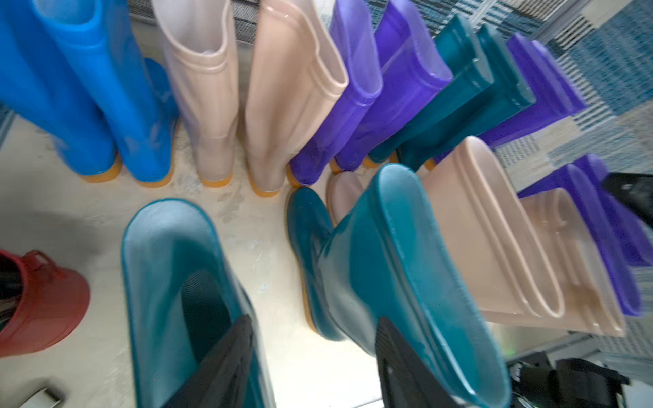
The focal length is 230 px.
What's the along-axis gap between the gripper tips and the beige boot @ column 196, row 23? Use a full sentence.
Projected onto the approach axis, the distance from the fingertips to the beige boot @ column 196, row 23 comes to 17.2 cm.
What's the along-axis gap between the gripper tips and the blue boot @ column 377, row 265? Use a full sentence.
Projected onto the approach axis, the distance from the fingertips to the blue boot @ column 377, row 265 comes to 8.1 cm.
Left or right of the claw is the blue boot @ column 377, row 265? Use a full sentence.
Relative to the end effector, the blue boot @ column 377, row 265 falls on the right.
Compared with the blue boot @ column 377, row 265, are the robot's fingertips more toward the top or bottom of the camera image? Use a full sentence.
The robot's fingertips are closer to the bottom edge than the blue boot @ column 377, row 265.
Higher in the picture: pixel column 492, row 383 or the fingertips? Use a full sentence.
In the picture, the fingertips appear higher than pixel column 492, row 383.
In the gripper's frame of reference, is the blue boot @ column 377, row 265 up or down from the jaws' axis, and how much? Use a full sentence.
The gripper's vertical error to the blue boot @ column 377, row 265, expressed in its own frame, is 4.2 cm down.
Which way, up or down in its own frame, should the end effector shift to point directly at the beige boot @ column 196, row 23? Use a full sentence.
To aim directly at the beige boot @ column 196, row 23, the end effector must shift, in its own frame, up.
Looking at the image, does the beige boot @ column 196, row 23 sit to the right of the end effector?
No.
